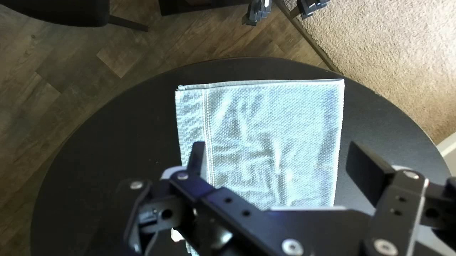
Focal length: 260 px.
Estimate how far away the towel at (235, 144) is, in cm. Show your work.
Real size ≈ 33.6 cm
Edge pixels: (179, 146), (339, 143)
Size in pixels = √((339 − 179)² + (146 − 143)²) = 160 px
Depth = focal length × real size ÷ size in pixels = 260 × 33.6 ÷ 160 = 54.6 cm
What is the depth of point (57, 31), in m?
1.28
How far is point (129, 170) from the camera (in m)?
0.57
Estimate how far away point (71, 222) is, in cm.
60.9
